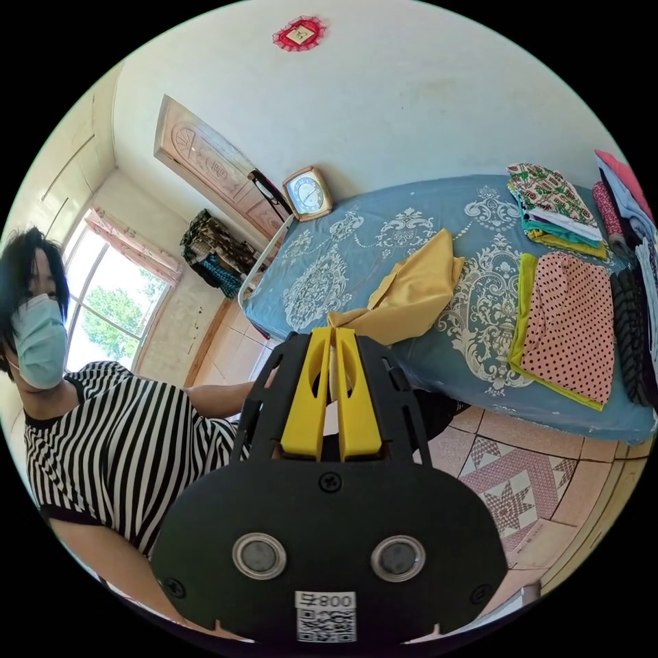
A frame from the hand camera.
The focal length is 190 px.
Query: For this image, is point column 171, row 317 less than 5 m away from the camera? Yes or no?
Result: Yes.
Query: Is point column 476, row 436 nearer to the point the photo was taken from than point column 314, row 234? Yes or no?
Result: Yes.
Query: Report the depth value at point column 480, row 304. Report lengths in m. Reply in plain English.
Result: Point column 480, row 304 has a depth from the camera of 0.49 m.
